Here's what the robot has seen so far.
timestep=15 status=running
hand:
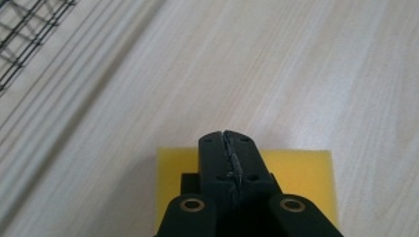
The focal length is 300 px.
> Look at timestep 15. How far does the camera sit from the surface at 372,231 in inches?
About 5.8 inches
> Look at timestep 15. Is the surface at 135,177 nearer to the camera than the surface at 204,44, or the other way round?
The surface at 135,177
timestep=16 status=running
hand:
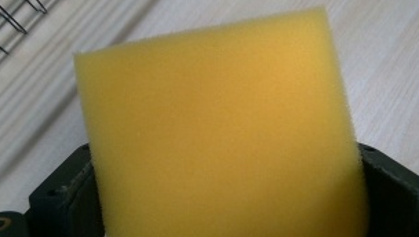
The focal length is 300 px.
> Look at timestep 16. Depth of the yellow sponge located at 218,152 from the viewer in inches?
About 2.9 inches
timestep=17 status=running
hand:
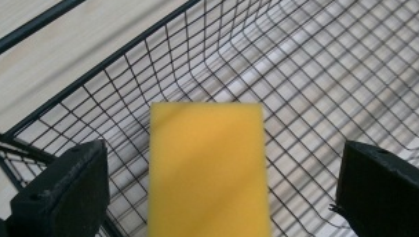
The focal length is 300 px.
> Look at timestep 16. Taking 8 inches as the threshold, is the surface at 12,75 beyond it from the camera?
No
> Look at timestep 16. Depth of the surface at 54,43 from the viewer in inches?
About 5.7 inches
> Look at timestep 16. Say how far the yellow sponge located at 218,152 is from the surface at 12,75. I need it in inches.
About 4.8 inches
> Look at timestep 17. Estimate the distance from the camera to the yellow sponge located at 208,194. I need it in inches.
About 6.5 inches
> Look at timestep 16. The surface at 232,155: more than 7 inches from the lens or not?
No
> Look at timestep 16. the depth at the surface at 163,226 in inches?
About 2.9 inches
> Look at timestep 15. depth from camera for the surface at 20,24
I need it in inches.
About 5.6 inches
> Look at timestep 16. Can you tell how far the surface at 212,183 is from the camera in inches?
About 2.9 inches
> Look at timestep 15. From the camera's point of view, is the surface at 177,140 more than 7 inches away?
No
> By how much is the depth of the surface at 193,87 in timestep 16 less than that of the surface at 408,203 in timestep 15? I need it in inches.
3.2 inches
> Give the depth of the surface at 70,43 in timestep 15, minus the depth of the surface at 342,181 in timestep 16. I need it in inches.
2.6 inches
